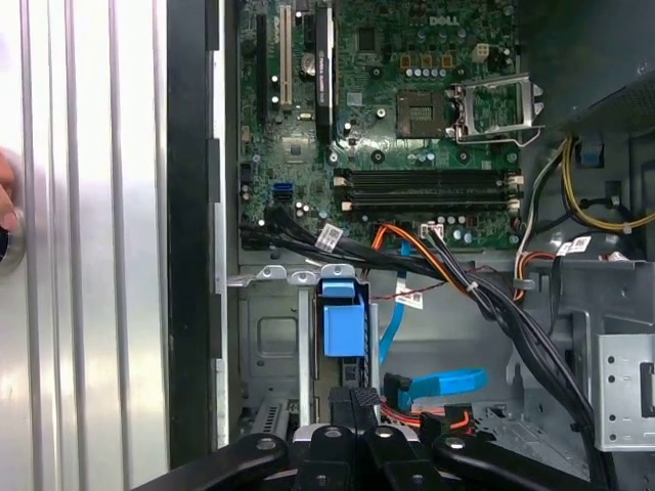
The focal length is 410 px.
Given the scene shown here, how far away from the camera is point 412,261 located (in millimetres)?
304

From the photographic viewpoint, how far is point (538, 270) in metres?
0.320

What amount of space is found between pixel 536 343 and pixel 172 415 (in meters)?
0.229

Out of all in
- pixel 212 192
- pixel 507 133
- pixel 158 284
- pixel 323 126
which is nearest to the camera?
pixel 212 192

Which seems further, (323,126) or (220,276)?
(323,126)

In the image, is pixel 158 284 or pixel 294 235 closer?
pixel 294 235

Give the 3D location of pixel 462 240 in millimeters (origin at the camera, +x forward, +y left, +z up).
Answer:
(352, -119, 8)

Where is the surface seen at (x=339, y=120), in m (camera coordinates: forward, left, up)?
(0.353, -0.012, 0.113)

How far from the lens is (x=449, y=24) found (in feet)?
1.172

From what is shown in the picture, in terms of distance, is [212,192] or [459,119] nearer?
[212,192]

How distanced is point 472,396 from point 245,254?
0.798 ft

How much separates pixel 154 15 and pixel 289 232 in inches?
9.85

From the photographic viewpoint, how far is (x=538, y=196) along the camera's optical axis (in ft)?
1.156

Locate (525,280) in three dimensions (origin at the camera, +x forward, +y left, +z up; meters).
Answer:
(0.323, -0.160, -0.025)

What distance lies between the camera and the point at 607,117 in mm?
295

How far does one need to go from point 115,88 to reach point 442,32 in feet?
0.978

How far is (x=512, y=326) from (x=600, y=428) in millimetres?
79

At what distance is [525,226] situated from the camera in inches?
13.88

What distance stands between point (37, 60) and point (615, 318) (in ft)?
1.648

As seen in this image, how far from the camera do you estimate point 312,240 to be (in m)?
0.289

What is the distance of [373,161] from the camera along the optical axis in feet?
1.158

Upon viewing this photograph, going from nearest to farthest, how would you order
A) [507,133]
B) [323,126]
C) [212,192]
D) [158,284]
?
[212,192] → [323,126] → [507,133] → [158,284]

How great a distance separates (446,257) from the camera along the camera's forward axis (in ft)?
0.996
